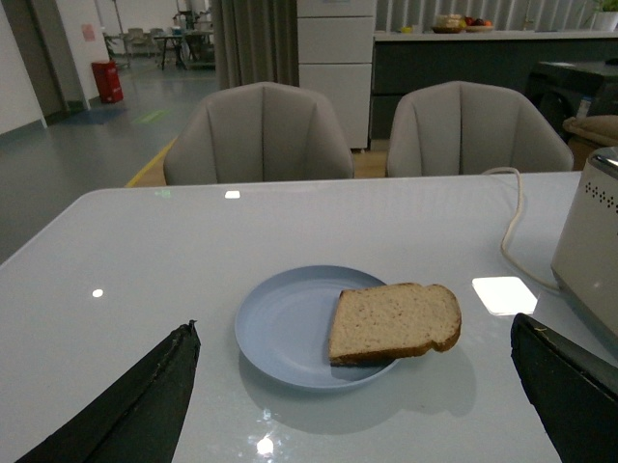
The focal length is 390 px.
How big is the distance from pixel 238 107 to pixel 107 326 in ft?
2.322

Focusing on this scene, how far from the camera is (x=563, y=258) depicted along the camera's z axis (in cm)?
48.9

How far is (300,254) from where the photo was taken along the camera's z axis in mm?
602

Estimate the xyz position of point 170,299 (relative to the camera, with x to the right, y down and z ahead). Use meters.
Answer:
(-0.183, 0.083, 0.509)

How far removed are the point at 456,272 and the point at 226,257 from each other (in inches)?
13.51

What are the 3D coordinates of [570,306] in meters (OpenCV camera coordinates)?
(0.327, 0.087, 0.478)

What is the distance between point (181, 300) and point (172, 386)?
1.458 feet

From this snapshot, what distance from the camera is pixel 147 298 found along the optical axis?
514mm

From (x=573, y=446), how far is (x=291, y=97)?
1.020 meters

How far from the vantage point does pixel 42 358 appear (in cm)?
42.9

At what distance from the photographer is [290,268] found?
51.7 centimetres

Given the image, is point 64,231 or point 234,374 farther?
point 64,231

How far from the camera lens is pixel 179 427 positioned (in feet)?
0.304

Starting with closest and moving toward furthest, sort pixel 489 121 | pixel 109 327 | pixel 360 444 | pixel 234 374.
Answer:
pixel 360 444 < pixel 234 374 < pixel 109 327 < pixel 489 121

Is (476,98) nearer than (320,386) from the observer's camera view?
No

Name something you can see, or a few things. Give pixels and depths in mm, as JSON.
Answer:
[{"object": "cream boxy toaster", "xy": [591, 241], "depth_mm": 437}]

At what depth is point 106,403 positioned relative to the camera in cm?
6.7

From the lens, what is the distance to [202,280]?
1.794ft
